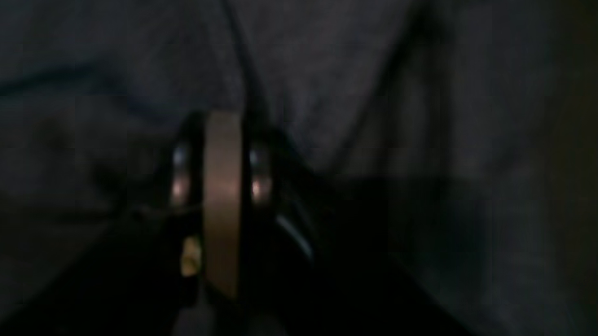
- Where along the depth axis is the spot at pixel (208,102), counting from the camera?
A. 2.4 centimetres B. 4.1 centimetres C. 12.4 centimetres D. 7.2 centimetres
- C. 12.4 centimetres
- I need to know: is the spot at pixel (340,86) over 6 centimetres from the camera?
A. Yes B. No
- A. Yes
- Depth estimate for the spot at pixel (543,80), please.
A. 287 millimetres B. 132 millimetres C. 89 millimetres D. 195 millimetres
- B. 132 millimetres
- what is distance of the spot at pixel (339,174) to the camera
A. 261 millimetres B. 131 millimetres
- B. 131 millimetres
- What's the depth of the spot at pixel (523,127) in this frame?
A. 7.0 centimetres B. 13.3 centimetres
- B. 13.3 centimetres
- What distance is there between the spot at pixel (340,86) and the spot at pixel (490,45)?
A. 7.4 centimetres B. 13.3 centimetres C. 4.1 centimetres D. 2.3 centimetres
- C. 4.1 centimetres
